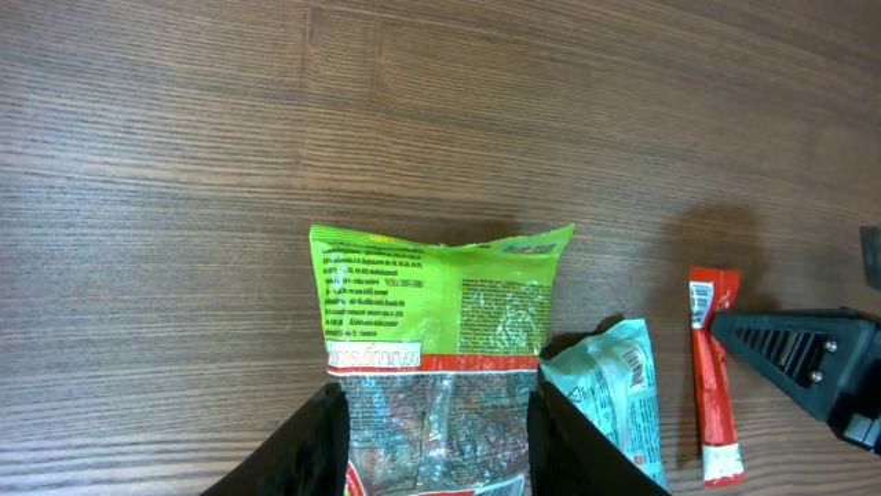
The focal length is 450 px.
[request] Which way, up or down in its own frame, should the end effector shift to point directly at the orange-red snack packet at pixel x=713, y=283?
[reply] down
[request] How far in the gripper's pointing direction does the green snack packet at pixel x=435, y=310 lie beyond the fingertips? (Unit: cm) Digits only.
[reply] 11.7
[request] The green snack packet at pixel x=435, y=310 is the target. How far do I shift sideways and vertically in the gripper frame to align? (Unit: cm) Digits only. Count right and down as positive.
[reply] [-0.2, 5.4]
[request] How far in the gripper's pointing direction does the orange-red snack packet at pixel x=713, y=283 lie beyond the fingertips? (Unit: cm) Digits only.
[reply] 20.1
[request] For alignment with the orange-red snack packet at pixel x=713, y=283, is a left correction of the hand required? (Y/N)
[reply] N.
